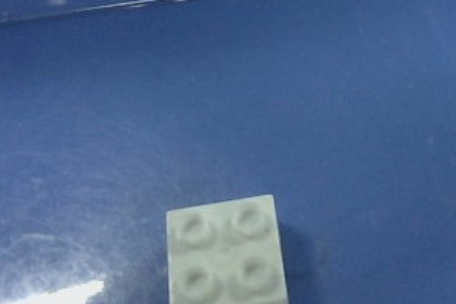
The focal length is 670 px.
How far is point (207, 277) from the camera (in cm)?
18.5
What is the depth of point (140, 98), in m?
0.244
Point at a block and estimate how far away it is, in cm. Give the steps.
Location: (225, 268)
Endpoints: (169, 263), (279, 250)
Apparent size = √((279 - 169)² + (263 - 250)²) = 111 px
Actual size ≈ 3.1 cm
Depth = focal length · actual size / apparent size = 670 · 3.1 / 111 = 18.7 cm
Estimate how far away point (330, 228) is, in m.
0.215
